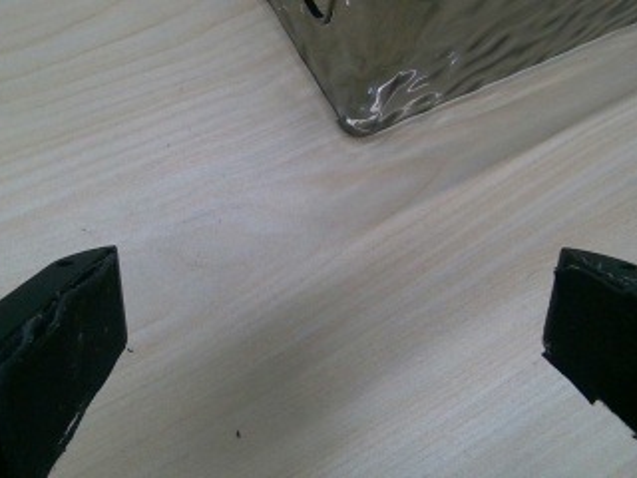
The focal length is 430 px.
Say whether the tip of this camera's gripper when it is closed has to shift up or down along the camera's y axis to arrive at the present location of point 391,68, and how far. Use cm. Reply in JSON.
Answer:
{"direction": "up", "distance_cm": 6.6}

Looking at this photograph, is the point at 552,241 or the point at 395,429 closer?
the point at 395,429

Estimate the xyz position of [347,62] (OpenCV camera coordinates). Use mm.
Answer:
(10, -65, 160)

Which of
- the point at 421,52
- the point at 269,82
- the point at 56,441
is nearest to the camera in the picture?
the point at 56,441

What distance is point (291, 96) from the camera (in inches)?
7.53

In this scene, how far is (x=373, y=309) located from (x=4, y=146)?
0.161 metres

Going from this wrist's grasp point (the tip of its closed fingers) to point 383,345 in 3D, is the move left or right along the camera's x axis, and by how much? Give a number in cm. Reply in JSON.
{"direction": "right", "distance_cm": 2.1}

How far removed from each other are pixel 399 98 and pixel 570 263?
0.350ft

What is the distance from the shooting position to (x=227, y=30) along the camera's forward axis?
19.8cm

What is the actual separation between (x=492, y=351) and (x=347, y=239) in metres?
0.070

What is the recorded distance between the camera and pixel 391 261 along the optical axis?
0.174m

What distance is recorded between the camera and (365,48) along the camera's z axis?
0.145 m

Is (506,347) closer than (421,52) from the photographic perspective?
No

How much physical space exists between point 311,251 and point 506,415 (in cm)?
9.4

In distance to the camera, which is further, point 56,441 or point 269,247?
point 269,247

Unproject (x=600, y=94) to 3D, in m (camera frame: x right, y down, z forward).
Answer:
(0.135, -0.069, 0.213)

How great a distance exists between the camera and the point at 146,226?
0.541 feet

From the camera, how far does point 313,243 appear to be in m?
0.172

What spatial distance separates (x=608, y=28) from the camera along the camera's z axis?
0.703ft

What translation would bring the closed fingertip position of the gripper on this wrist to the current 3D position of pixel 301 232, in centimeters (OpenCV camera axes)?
(-1.0, -1.0, 5.9)

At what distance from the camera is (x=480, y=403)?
161 millimetres

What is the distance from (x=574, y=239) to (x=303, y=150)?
12.0 cm

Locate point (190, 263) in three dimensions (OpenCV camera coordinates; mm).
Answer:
(-49, 9, 163)

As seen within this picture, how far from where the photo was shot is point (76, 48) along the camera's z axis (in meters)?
0.185

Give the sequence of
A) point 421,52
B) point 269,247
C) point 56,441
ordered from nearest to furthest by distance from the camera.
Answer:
point 56,441 → point 421,52 → point 269,247

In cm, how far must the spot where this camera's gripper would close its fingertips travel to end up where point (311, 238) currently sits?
5.9

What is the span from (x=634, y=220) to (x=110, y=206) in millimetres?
221
